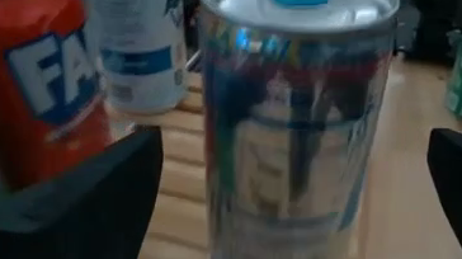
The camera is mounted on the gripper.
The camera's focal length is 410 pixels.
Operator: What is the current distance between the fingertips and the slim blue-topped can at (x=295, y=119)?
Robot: 1.5 centimetres
